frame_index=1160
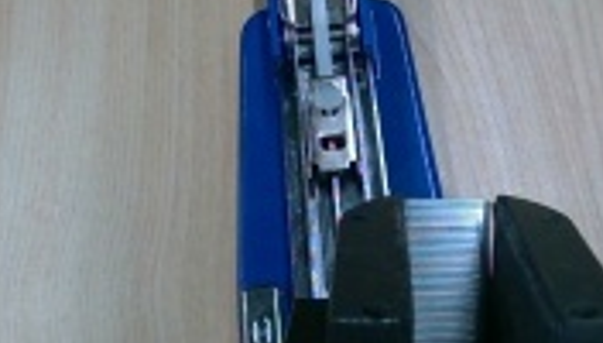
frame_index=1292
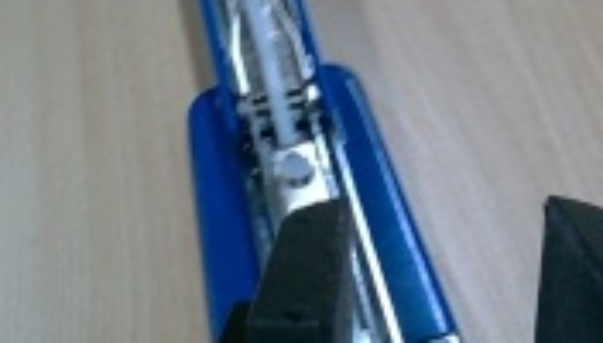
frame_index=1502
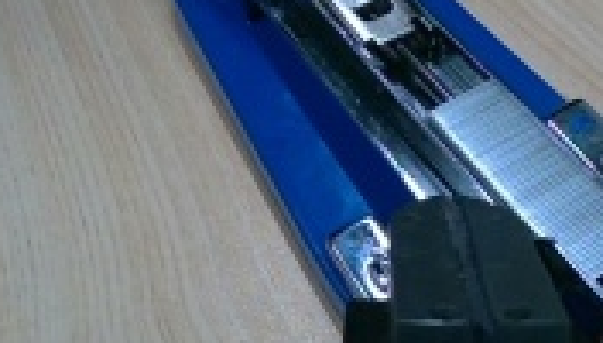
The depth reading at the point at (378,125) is 12.8 cm.
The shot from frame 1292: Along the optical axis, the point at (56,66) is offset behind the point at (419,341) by 6.6 cm.
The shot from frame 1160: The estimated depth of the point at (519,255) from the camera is 8.6 cm.
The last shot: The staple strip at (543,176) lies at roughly 9.9 cm from the camera.
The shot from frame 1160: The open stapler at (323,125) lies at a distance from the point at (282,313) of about 4.7 cm.
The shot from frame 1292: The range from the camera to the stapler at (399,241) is 17.6 cm.
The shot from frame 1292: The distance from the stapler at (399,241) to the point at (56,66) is 11.7 cm.
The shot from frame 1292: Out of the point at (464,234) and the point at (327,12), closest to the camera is the point at (464,234).
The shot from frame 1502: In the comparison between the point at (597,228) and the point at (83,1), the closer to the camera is the point at (597,228).
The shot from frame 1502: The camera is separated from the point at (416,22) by 13.1 cm.
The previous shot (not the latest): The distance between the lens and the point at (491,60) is 21.7 cm.
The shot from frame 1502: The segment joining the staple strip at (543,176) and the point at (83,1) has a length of 13.0 cm.
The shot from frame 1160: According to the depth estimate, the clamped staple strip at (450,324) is 9.7 cm from the camera.
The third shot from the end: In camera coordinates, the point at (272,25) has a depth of 19.5 cm.
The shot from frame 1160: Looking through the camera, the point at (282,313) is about 18.1 cm away.
